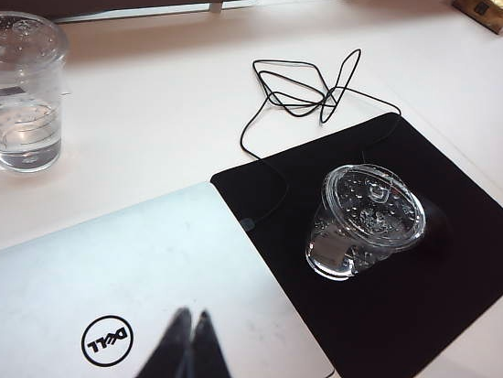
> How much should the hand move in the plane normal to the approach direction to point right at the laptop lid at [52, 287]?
Left 0.149 metres and down 0.190 metres.
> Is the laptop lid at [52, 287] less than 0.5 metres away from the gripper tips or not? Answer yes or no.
Yes.
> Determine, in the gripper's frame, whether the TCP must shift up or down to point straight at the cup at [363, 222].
Down.
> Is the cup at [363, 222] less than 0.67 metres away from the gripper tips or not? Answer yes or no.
Yes.
